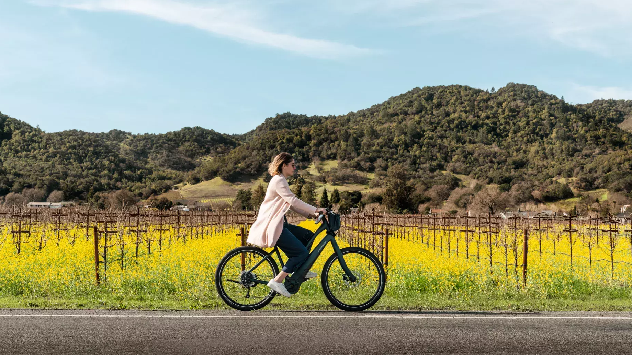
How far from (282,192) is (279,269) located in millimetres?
1095

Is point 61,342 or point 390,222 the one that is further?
point 390,222

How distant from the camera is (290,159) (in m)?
6.89

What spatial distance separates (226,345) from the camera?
17.0 feet

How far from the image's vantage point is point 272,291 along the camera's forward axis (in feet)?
22.6

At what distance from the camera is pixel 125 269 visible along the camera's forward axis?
1156cm

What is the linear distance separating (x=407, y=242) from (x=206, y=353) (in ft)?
57.9

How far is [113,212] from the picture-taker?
30577mm

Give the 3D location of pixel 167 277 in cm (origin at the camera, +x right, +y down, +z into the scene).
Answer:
(-304, 206, 1062)

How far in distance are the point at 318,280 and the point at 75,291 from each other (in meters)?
4.57

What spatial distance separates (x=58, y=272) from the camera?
11.0m

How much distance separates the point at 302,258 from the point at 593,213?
5990 cm

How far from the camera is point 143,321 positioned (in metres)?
6.46

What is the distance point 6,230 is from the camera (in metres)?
21.2

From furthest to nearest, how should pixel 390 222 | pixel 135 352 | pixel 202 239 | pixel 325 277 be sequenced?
pixel 390 222 > pixel 202 239 > pixel 325 277 > pixel 135 352

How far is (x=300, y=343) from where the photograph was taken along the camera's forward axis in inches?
209

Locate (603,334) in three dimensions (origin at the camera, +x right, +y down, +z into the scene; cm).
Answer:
(328, 179, 596)

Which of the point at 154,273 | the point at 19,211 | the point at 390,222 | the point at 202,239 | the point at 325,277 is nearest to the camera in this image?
the point at 325,277

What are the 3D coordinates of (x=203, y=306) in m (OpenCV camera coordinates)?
(-1.66, 1.92, 7.68)

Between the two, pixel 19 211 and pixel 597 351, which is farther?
pixel 19 211

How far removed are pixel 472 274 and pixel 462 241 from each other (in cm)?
1924

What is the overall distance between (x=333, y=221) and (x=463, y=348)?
232cm

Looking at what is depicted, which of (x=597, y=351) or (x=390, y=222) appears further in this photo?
(x=390, y=222)
